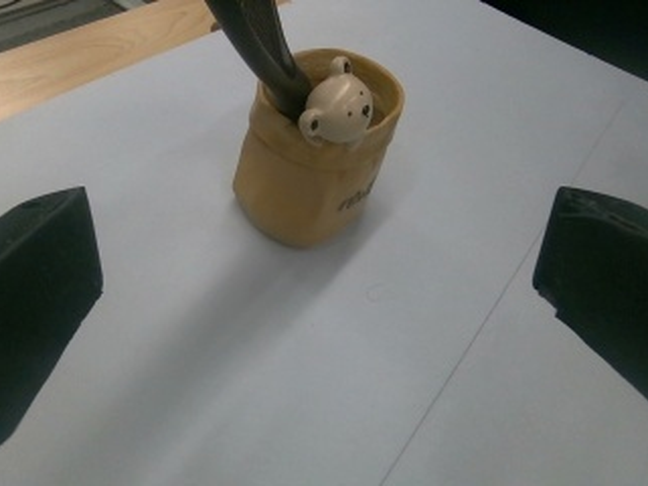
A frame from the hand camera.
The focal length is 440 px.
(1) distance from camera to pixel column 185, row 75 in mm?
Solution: Approximately 324 millimeters
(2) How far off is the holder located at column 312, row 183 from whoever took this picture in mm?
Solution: Approximately 211 millimeters
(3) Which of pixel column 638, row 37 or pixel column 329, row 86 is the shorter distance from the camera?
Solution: Pixel column 329, row 86
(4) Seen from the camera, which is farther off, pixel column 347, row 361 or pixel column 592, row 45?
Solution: Pixel column 592, row 45
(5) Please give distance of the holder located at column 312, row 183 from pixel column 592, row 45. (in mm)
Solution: Approximately 477 millimeters
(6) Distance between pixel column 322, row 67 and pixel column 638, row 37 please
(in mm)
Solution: Approximately 451 millimeters
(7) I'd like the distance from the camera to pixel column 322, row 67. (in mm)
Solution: Approximately 239 millimeters
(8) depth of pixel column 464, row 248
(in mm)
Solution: Approximately 278 millimeters
